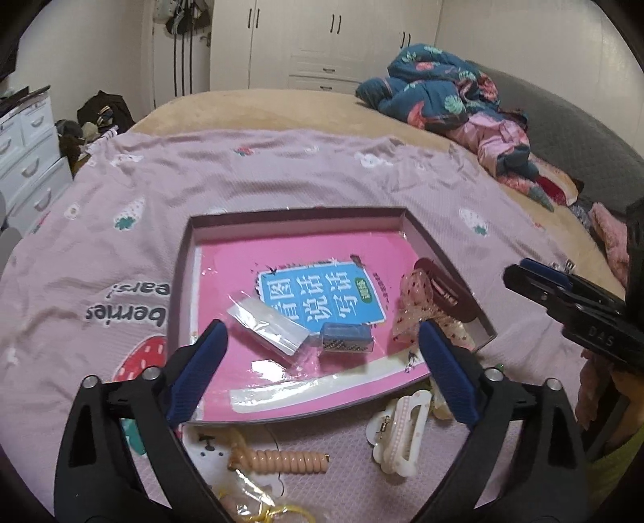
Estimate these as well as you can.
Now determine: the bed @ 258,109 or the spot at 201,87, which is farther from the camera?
spot at 201,87
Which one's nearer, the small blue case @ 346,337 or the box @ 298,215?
small blue case
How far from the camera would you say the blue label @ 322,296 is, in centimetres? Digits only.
25.9
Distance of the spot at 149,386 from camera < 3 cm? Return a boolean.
False
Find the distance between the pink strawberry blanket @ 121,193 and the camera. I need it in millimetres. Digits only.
324
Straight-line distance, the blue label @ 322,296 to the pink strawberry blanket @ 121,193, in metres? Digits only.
0.394
